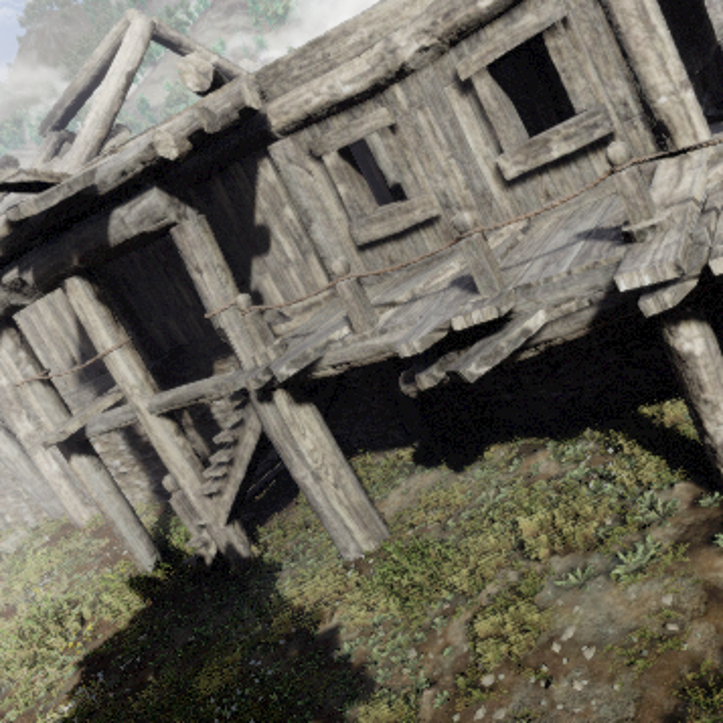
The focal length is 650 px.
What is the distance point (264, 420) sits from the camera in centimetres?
810

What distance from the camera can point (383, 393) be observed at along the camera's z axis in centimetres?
997

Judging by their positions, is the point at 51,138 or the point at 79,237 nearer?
the point at 79,237

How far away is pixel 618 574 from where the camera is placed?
18.3 feet

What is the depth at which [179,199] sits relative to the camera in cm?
792

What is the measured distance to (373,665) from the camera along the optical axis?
21.1 feet

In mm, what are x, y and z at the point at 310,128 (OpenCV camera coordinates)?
(-594, -3069, 8975)

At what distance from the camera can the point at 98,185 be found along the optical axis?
7.84m

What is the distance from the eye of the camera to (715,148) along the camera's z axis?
6453 mm

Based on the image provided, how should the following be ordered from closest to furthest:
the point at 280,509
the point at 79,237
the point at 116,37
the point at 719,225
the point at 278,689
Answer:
the point at 719,225 → the point at 278,689 → the point at 79,237 → the point at 280,509 → the point at 116,37

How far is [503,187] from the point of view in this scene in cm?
778

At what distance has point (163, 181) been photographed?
7.82m

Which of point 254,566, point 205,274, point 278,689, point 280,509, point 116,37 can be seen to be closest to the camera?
point 278,689

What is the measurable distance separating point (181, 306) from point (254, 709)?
22.4 ft

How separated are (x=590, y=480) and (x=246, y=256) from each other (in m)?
6.18

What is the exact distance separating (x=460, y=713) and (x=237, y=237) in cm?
744

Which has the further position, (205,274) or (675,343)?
(205,274)

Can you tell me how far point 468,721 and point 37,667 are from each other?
8301 mm

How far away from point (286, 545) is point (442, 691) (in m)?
4.72

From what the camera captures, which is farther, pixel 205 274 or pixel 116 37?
pixel 116 37

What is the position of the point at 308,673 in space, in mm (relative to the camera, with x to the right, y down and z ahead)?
(-527, 3359, 6972)

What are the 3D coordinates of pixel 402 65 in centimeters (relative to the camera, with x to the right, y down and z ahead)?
(53, -345, 779)

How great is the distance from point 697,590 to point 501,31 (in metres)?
5.94
